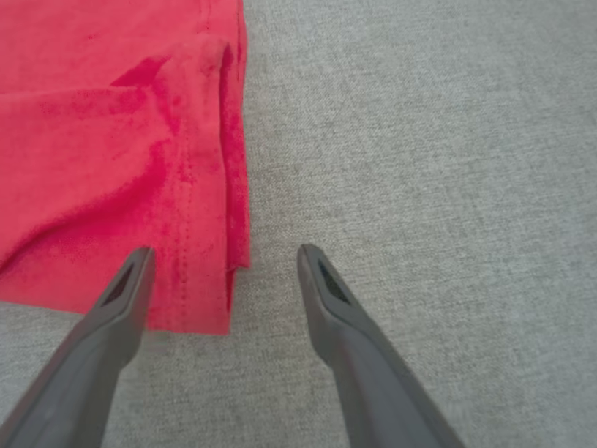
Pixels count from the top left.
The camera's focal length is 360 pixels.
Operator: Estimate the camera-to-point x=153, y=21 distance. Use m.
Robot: 0.161m
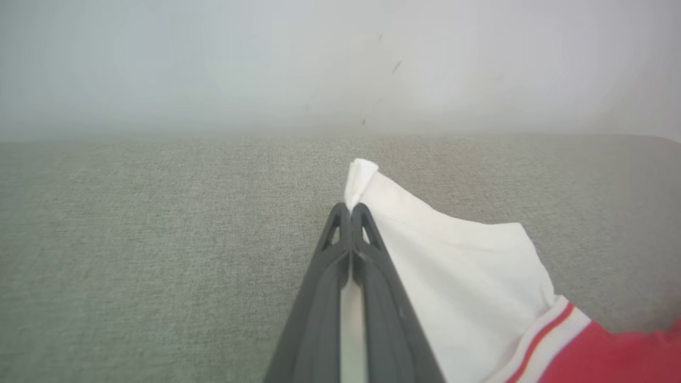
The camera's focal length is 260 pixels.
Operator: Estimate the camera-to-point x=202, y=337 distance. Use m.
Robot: 0.110m
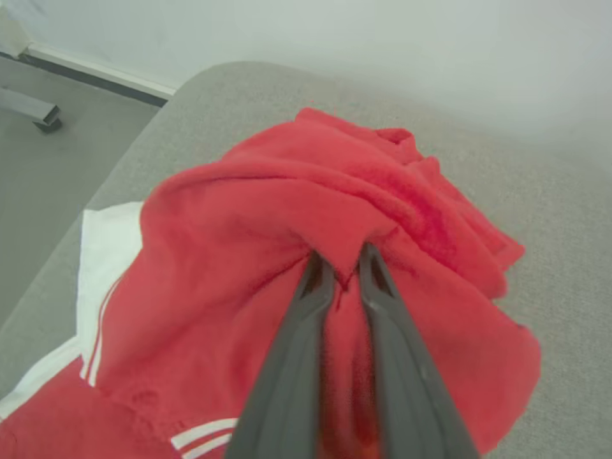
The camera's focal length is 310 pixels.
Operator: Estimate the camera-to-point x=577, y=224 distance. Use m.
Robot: 0.244m
